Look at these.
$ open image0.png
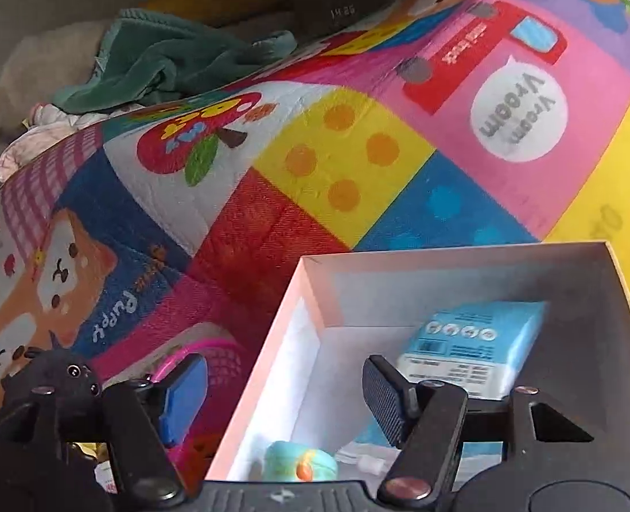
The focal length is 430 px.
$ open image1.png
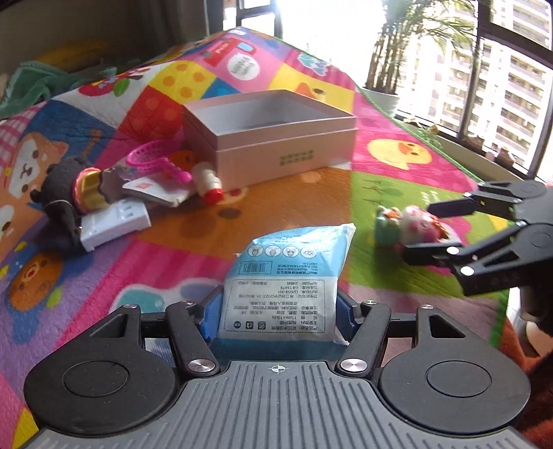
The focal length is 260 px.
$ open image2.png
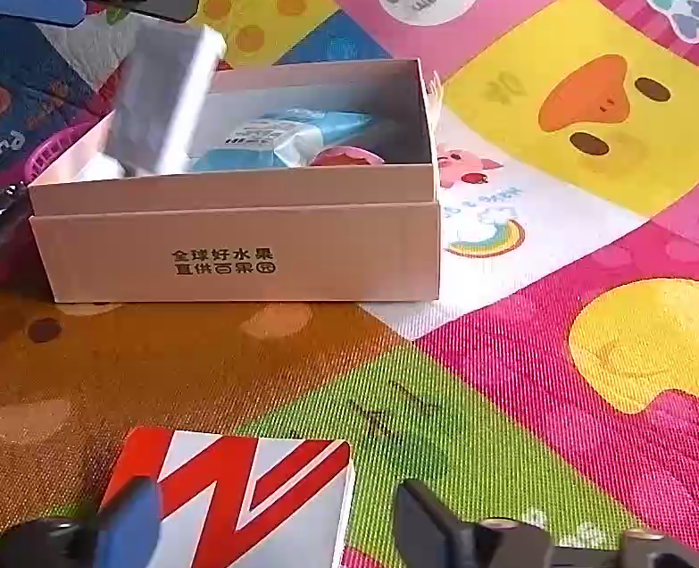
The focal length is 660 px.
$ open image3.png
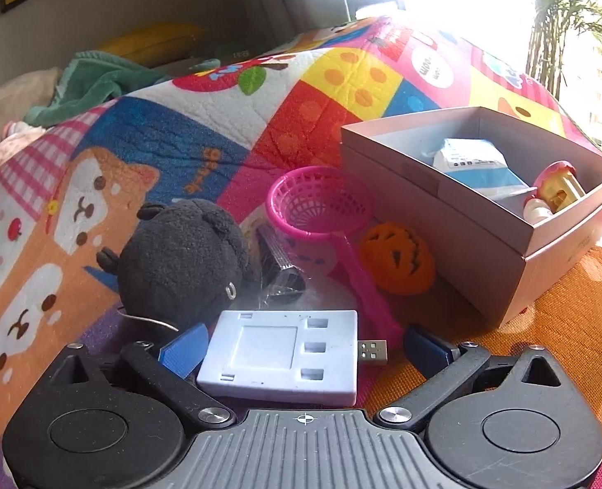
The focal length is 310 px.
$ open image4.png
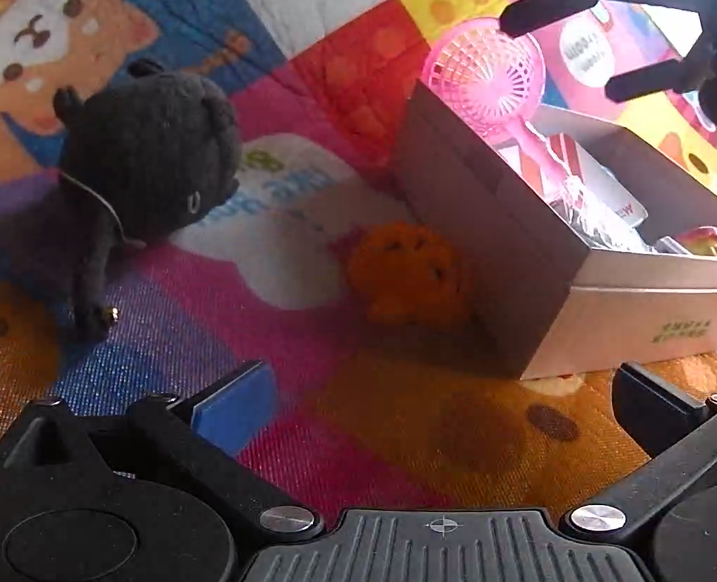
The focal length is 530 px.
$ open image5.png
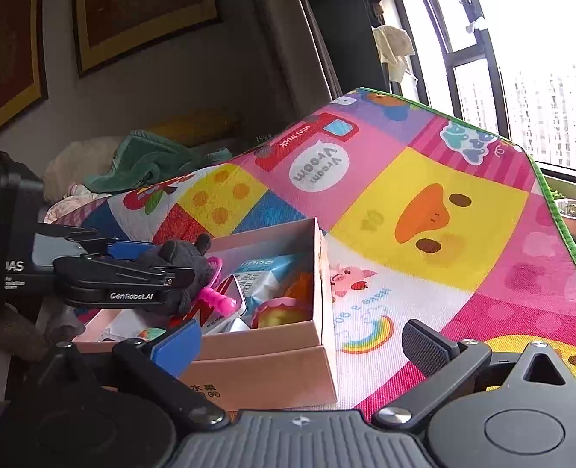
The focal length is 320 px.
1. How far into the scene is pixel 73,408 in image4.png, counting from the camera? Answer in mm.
155 mm
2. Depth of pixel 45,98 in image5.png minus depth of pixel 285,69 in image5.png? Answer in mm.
368 mm
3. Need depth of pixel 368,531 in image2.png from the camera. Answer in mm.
207 mm
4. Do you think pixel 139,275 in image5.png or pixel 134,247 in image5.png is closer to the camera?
Pixel 139,275 in image5.png
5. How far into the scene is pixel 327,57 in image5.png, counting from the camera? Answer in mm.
723 mm
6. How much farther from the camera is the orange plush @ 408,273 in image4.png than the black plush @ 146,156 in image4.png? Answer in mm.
35 mm
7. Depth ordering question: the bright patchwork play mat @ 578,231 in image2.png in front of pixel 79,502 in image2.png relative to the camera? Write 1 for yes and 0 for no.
0
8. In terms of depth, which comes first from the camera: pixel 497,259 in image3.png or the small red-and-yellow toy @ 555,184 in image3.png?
Pixel 497,259 in image3.png
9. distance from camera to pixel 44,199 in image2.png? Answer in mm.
301 mm
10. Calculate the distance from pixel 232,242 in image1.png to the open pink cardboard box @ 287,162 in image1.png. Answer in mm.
130 mm
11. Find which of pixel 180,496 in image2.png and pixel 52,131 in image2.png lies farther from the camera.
Pixel 52,131 in image2.png
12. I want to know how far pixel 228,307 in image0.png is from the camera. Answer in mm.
349 mm
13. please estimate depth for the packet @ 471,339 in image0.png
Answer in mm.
221 mm
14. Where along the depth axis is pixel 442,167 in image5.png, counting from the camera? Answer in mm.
415 mm
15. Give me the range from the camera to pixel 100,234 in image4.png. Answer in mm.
185 mm
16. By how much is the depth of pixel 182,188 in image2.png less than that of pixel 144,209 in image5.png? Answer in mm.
176 mm
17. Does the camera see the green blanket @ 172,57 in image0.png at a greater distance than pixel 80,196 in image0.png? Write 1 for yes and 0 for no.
1
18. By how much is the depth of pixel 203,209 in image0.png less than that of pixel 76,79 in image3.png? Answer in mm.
199 mm
